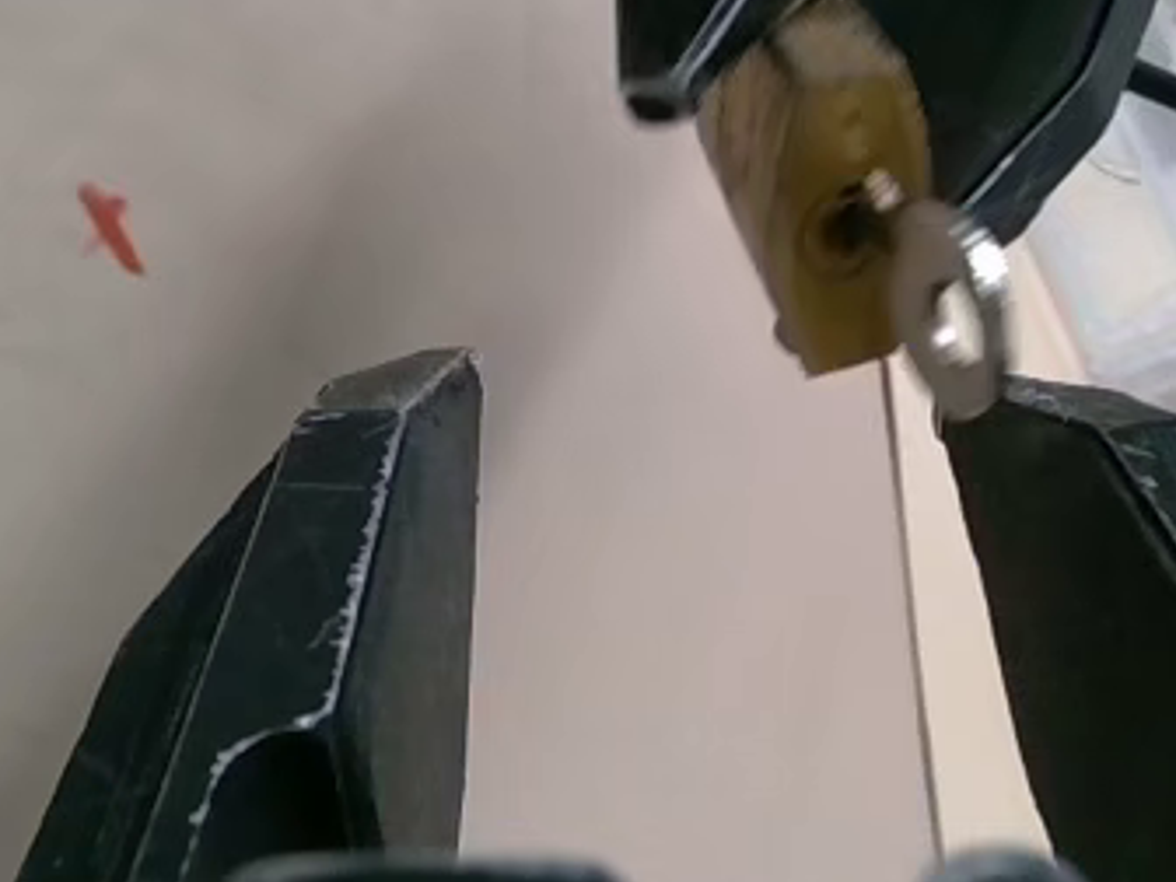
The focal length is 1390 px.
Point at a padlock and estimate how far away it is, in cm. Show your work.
Position in the image: (813, 194)
Edge pixels: (776, 33), (898, 343)
Apparent size = sqrt((898 - 776)^2 + (343 - 33)^2) = 333 px
True size ≈ 2.3 cm
Depth = focal length * true size / apparent size = 1390 * 2.3 / 333 = 9.6 cm
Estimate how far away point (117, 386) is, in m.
0.20
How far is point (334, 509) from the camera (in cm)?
7.3
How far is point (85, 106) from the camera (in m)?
0.21
